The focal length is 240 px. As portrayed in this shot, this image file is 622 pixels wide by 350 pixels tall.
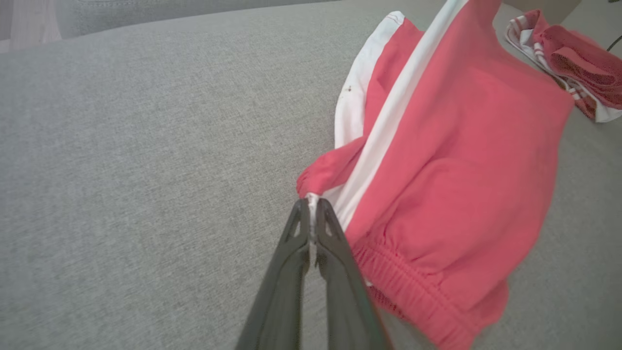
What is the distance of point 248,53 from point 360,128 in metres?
0.134

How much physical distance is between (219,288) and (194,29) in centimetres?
25.2

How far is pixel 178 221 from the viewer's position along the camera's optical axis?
13.3 centimetres

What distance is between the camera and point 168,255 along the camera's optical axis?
124mm

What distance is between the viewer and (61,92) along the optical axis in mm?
168

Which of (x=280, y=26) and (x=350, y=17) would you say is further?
(x=350, y=17)

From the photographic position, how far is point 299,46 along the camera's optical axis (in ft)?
0.762

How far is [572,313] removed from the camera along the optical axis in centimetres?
15.9

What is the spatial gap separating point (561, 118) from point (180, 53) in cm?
33.3

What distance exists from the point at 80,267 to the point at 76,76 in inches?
6.28

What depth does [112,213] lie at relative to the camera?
129 mm

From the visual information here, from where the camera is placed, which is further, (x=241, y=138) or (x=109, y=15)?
(x=109, y=15)

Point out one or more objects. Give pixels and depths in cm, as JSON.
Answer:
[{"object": "cloth", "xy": [461, 146], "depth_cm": 15.1}]

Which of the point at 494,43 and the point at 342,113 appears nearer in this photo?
the point at 342,113

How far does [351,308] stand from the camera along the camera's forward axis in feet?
0.199

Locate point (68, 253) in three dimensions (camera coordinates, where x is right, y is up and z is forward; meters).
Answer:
(-0.125, -0.035, 0.116)

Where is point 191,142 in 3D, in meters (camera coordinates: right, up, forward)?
(-0.080, 0.029, 0.158)

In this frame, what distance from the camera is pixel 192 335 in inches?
4.35
